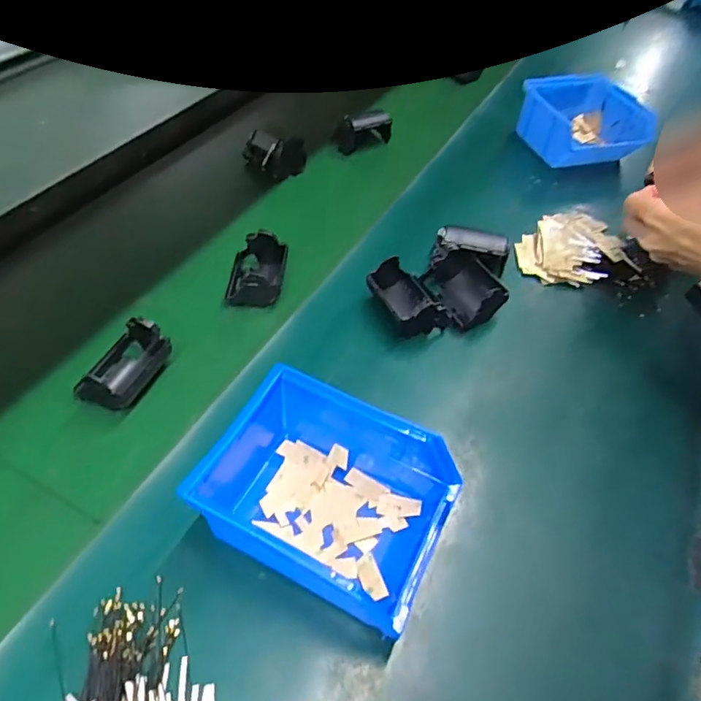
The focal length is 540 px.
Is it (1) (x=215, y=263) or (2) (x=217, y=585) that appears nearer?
(2) (x=217, y=585)

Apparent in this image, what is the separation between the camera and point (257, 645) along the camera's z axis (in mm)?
313

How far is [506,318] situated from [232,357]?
0.25m

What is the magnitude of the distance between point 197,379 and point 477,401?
0.24 metres

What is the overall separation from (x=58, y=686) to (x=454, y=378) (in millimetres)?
346

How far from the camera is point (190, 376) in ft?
1.47

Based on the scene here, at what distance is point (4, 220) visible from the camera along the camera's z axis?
0.56m

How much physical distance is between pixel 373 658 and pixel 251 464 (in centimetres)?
14.2

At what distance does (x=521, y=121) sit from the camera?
2.272 feet

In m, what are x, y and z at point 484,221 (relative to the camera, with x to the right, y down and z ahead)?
(0.152, -0.146, 0.608)

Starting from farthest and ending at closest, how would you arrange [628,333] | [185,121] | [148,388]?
1. [185,121]
2. [628,333]
3. [148,388]

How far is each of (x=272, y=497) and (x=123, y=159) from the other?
0.49 metres

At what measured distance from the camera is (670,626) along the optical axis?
1.096ft

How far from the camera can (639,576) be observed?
0.35 m

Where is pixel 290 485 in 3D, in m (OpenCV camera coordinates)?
(-0.041, 0.094, 0.370)

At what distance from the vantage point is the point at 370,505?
36.7 cm

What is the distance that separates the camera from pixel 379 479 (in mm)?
381

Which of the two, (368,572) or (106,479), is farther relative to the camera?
(106,479)

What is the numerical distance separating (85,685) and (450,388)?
1.075 feet

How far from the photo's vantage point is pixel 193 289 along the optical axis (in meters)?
0.52

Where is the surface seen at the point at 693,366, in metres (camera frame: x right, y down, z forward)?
(0.299, 0.014, 0.468)

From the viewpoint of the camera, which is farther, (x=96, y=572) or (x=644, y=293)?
(x=644, y=293)

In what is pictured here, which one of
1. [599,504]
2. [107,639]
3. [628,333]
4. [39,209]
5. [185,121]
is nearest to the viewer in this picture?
[107,639]
